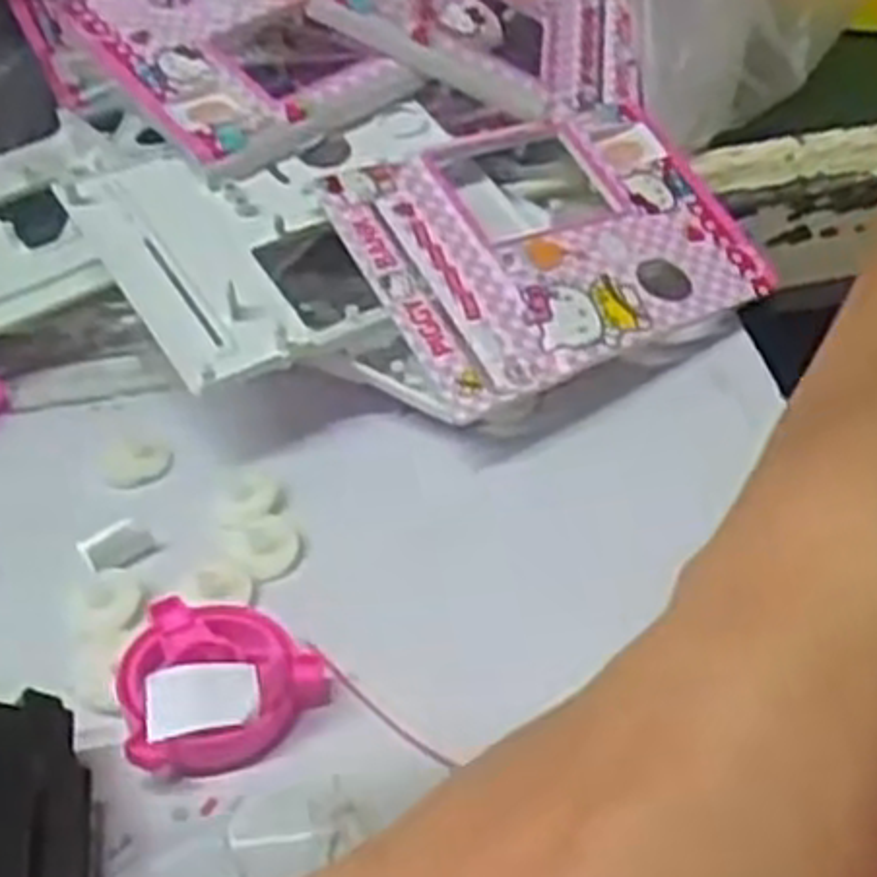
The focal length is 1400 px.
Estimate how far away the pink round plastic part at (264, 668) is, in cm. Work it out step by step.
Edges: (115, 685), (331, 685)
True size ≈ 6.0 cm
Size in the image = 331 - 115 = 216 px
Depth = focal length * true size / size in the image = 1400 * 6.0 / 216 = 38.9 cm
